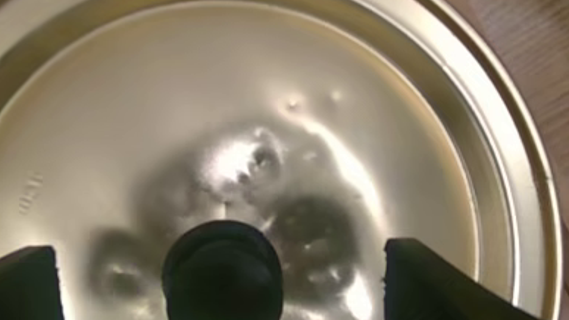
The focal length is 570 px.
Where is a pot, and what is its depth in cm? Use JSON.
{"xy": [178, 72], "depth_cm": 14.1}
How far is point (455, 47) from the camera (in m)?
0.145
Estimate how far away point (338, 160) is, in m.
0.143
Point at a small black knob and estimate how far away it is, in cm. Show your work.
Pixel: (224, 288)
Opposite edges: (163, 290), (283, 290)
Apparent size = 283 - 163 = 120 px
Real size ≈ 2.4 cm
Depth = focal length * real size / apparent size = 570 * 2.4 / 120 = 11.4 cm
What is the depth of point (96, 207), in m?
0.138
